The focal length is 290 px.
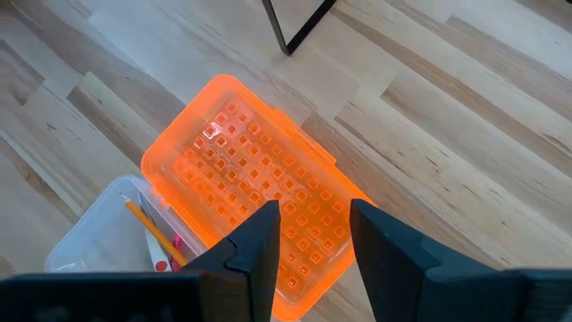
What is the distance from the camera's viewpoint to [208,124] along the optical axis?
1.007 feet

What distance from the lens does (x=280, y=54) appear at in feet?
1.029

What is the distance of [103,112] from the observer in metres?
0.339

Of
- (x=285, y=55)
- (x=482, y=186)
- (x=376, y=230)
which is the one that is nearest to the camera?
(x=376, y=230)

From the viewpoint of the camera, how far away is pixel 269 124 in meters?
0.301

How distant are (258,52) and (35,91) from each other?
28.7cm

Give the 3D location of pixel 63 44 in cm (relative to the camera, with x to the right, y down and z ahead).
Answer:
(-28.4, -14.8, 35.8)

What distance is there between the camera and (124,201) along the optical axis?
30.7 centimetres

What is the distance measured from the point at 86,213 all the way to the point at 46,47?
231 millimetres

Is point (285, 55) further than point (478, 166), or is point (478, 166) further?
point (285, 55)

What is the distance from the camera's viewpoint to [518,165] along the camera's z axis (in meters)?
0.273

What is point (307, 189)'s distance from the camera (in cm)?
29.0

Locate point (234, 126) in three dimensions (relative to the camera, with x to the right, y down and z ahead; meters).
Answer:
(-0.059, -0.038, 0.306)

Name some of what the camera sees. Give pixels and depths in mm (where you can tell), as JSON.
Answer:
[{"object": "pencils", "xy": [153, 227], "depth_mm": 292}, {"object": "orange lid", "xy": [259, 197]}]

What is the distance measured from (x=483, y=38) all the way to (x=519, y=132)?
10.0cm

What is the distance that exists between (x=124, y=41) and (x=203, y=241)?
260mm

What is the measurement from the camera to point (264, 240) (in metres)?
0.072

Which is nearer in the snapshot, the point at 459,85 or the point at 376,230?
the point at 376,230
